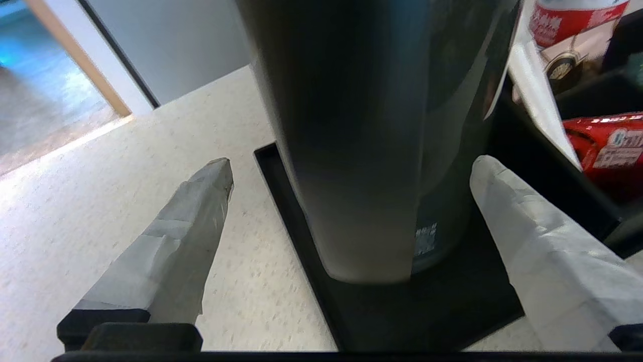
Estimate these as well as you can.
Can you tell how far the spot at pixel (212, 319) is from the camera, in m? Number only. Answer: 0.250
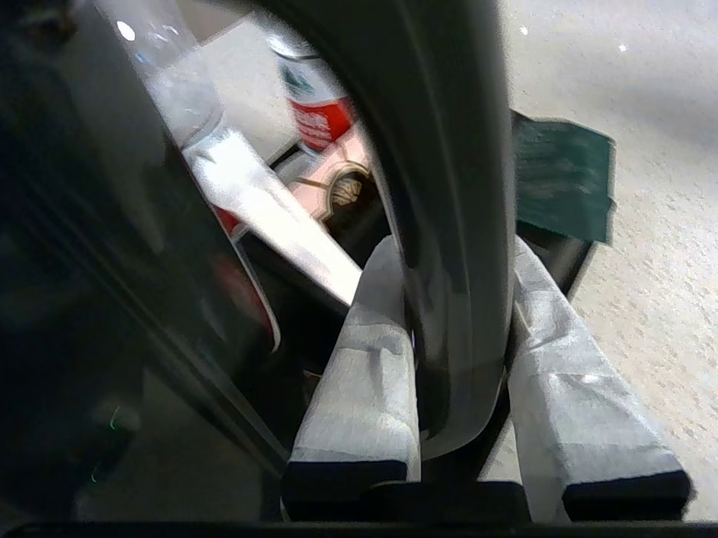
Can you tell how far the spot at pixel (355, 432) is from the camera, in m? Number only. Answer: 0.075
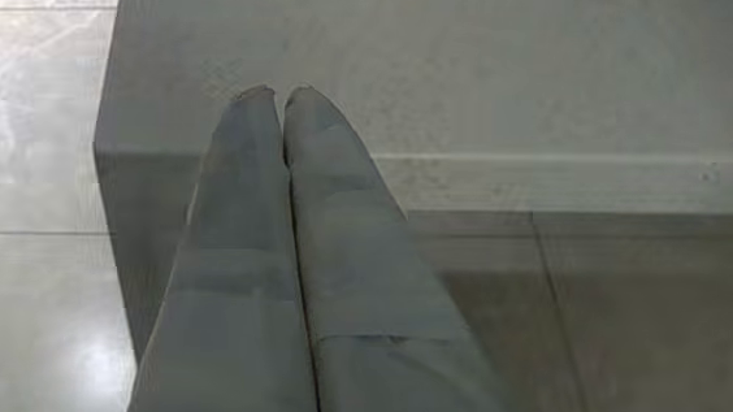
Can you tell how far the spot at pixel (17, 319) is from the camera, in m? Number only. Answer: 1.182
